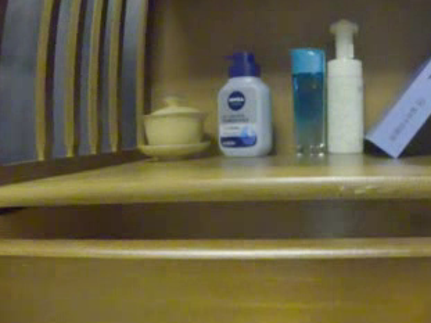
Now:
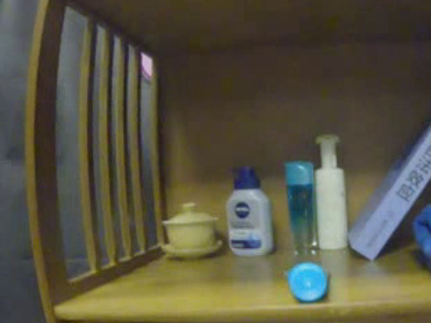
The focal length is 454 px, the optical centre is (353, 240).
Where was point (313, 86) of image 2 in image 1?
out of view
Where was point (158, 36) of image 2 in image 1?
out of view
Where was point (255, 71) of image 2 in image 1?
out of view
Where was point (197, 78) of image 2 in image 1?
out of view
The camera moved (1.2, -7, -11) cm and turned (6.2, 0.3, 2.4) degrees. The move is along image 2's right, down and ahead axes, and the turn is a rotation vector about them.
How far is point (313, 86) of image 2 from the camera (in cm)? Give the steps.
Same point in image 1: out of view, so can't triangulate
Depth ≈ 66.0 cm
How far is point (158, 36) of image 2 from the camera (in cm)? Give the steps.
Same point in image 1: out of view, so can't triangulate
Depth ≈ 54.5 cm
